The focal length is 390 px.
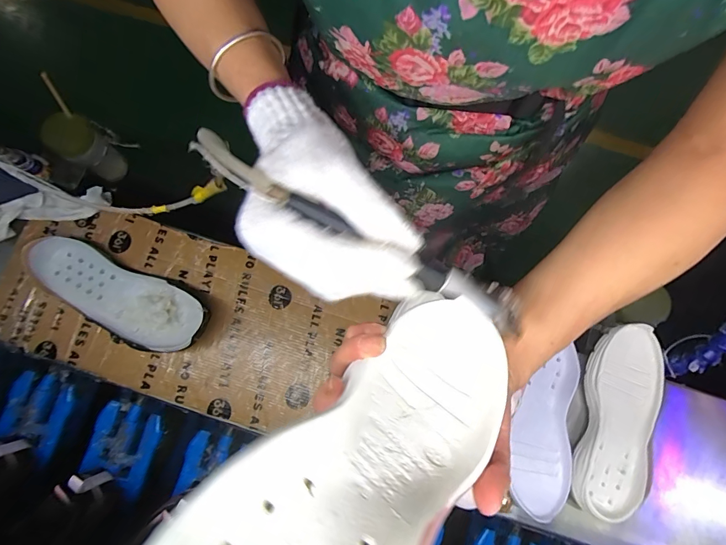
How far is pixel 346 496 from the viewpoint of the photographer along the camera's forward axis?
17.1cm

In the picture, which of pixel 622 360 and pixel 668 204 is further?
pixel 622 360

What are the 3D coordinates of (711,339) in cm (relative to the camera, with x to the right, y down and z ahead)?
(41.1, 7.8, 46.2)

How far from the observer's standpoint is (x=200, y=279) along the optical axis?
1.855 feet

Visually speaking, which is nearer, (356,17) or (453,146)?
(356,17)

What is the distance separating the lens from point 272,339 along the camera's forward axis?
55.0cm

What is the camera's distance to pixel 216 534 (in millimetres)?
140

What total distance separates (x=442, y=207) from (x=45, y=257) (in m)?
0.52

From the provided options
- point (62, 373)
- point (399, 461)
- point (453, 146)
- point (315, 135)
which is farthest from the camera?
point (62, 373)

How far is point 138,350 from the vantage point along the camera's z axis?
20.96 inches

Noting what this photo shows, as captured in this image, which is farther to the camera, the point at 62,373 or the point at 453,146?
the point at 62,373

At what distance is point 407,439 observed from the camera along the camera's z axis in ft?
0.69

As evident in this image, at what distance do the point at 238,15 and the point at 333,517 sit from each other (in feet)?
1.11

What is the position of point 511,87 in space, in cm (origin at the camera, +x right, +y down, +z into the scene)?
(8.6, -10.7, 22.7)

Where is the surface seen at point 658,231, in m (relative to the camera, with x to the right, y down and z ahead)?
(0.192, -0.027, 0.255)

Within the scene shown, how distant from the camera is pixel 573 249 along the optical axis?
0.28 meters

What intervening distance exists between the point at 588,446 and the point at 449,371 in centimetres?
36.1

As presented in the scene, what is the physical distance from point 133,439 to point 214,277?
0.829 ft

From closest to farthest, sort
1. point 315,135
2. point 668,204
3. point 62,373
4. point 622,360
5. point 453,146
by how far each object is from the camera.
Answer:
1. point 315,135
2. point 668,204
3. point 453,146
4. point 622,360
5. point 62,373

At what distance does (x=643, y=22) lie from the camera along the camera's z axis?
0.18 meters

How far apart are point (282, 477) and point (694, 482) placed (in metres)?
0.62

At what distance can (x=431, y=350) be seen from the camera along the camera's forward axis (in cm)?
27.0
